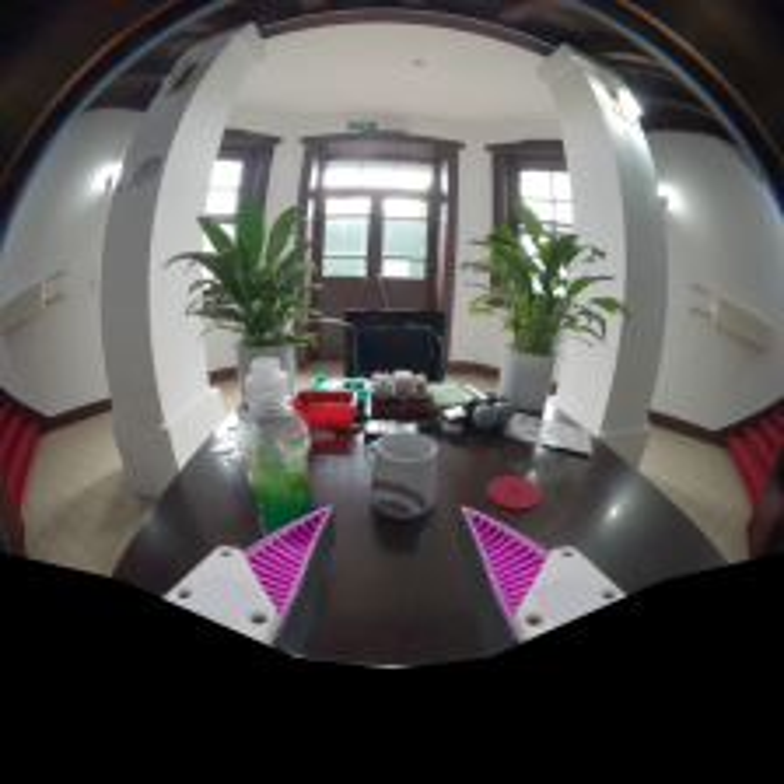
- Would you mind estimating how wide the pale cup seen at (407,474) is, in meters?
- approximately 0.083 m
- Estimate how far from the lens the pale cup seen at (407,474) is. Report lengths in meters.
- approximately 0.376 m
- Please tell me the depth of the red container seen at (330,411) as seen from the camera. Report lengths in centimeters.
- approximately 62.2 cm
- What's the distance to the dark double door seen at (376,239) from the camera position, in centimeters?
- approximately 360.5 cm
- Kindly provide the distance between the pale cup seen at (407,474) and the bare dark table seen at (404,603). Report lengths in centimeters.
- approximately 16.4 cm
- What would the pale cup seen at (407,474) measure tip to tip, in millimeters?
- approximately 120 mm
